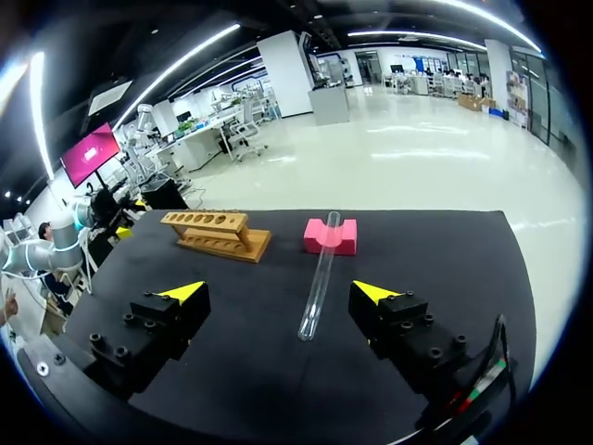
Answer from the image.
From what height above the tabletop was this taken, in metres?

0.250

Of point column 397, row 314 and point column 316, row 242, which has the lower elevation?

point column 316, row 242

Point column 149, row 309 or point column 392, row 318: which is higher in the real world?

point column 149, row 309

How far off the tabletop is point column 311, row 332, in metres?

0.000

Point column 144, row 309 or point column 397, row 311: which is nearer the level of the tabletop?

point column 397, row 311

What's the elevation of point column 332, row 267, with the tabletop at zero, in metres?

0.000

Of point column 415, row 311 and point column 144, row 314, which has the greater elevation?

point column 144, row 314

